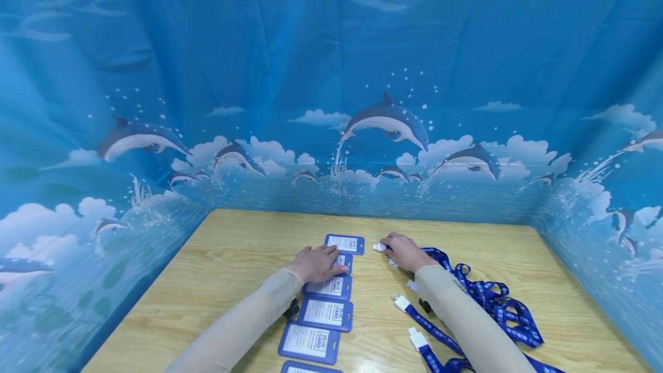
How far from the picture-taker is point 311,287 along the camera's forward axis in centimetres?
56.9

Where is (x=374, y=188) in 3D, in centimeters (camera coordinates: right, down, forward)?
(11.4, 0.4, 66.7)

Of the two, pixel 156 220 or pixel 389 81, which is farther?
pixel 156 220

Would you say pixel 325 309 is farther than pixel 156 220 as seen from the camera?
No

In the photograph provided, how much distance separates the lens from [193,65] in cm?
48.5

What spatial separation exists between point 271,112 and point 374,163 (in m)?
0.276

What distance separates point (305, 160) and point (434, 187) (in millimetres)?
346

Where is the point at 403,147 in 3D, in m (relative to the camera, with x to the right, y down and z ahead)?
(0.167, -0.101, 0.571)

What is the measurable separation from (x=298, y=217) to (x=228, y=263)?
0.243 meters

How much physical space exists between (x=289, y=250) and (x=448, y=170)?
0.472 metres

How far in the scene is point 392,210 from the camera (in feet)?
2.413

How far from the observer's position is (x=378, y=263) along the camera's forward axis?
628mm

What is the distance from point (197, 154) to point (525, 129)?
75.9 centimetres

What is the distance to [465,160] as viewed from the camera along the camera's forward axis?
58.3cm

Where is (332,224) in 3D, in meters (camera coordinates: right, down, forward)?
(0.001, 0.127, 0.757)

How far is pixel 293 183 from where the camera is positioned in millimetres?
693

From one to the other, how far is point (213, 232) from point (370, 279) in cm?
46.8

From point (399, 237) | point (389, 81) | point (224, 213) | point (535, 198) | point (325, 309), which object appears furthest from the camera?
point (224, 213)

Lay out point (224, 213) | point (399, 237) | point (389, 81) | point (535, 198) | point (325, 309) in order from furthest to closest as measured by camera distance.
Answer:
point (224, 213), point (535, 198), point (399, 237), point (325, 309), point (389, 81)

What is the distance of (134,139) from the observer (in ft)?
1.750

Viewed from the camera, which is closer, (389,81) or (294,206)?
(389,81)

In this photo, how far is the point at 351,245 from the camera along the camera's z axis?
2.224ft

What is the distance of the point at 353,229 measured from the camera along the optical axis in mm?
735
